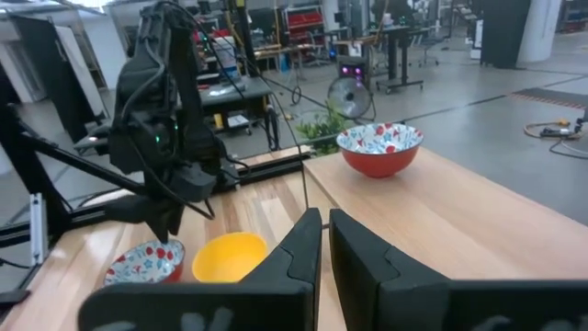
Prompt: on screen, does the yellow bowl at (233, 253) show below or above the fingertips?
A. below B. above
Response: A. below

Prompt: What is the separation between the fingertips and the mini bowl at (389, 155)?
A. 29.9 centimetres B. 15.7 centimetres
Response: A. 29.9 centimetres

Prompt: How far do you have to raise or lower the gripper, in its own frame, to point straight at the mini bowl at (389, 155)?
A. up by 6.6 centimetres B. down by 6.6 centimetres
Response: B. down by 6.6 centimetres

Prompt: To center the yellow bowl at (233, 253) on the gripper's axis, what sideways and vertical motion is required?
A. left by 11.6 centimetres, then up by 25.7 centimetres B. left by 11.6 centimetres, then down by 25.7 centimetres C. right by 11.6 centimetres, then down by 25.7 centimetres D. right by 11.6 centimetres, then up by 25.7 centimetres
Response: B. left by 11.6 centimetres, then down by 25.7 centimetres

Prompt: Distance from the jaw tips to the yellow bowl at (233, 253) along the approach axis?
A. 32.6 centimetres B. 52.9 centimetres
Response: A. 32.6 centimetres

